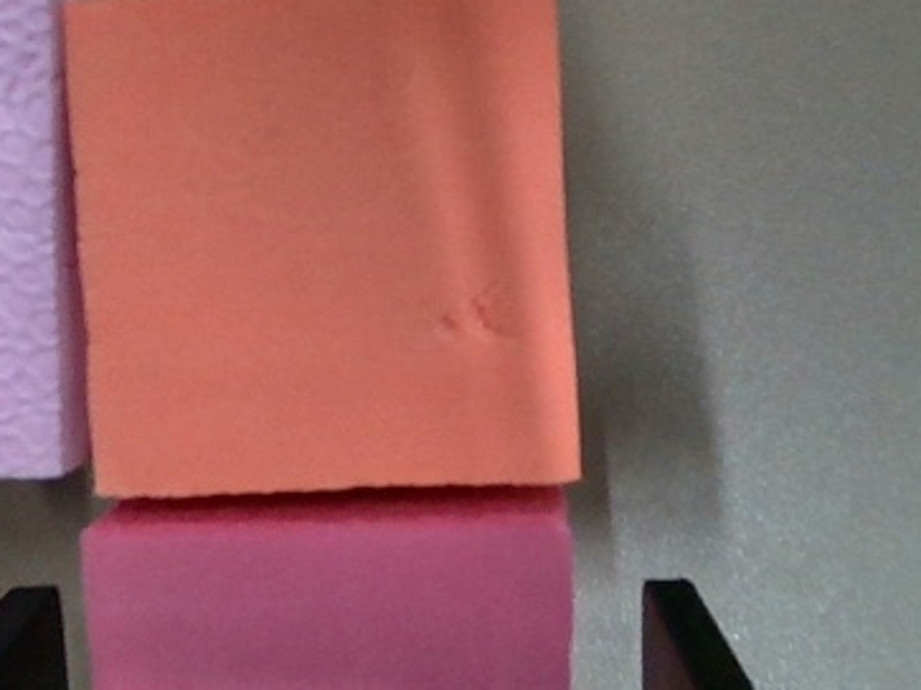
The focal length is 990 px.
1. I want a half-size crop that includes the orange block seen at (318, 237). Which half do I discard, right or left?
Right
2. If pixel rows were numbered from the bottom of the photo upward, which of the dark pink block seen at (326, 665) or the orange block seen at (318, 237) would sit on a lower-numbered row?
The dark pink block
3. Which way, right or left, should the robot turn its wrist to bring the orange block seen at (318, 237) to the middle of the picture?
Left
